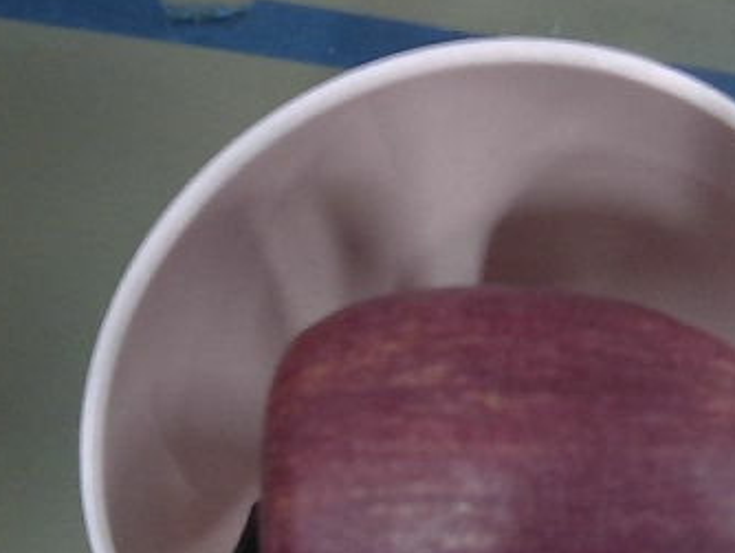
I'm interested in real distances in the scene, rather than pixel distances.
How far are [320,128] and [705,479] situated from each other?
0.088m

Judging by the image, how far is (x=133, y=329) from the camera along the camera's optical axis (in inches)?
6.05

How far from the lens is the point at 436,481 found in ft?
0.385

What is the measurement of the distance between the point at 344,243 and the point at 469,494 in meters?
0.080

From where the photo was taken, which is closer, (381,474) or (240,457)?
(381,474)

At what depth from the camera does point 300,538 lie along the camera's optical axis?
118mm

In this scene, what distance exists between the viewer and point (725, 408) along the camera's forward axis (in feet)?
0.416

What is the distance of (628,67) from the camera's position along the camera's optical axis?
178mm

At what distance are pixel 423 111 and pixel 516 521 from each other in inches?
3.40

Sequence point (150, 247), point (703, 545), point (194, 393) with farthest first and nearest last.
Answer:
point (194, 393) → point (150, 247) → point (703, 545)

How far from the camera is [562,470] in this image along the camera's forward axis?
4.66 inches

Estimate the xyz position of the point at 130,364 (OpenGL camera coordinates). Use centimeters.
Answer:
(-3.5, -1.3, -15.6)

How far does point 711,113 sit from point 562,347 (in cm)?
7.1

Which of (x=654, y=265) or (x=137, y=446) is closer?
(x=137, y=446)

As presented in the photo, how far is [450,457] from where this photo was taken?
119mm

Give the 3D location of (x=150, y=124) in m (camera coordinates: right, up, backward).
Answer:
(-0.038, 0.027, -0.187)

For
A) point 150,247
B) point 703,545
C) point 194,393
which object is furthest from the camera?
point 194,393

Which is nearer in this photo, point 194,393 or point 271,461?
point 271,461

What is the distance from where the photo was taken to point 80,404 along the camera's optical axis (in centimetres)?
19.8

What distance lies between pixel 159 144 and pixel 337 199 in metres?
0.034

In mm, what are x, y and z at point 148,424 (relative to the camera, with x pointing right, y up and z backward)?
(-34, -23, -165)

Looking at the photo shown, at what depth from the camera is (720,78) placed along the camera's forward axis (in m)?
0.193

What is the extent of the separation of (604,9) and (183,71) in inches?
3.03
